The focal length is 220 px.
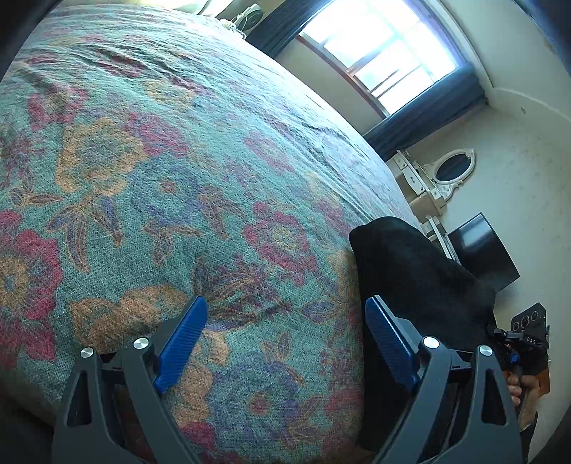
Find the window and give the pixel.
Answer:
[378, 53]

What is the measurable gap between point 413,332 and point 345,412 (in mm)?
101

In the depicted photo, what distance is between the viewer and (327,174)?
1.196ft

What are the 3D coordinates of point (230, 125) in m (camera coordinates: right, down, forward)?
(-0.064, -0.135, 0.231)

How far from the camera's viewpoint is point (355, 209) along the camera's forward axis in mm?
345

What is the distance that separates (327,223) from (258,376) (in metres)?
0.189

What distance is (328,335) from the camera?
156mm

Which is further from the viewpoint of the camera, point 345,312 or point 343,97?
point 343,97

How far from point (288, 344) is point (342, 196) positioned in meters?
0.275

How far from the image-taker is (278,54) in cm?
223.9

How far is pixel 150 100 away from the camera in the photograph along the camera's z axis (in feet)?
0.523

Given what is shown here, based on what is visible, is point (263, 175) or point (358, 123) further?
point (358, 123)

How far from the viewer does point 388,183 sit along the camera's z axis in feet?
3.321

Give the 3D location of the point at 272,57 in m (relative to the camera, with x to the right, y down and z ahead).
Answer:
(-0.165, -2.462, 2.221)

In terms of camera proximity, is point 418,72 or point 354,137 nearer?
point 354,137

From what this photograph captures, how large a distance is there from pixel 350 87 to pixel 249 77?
9.807ft

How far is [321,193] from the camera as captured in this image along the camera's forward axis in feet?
0.931

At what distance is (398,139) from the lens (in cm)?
280.5
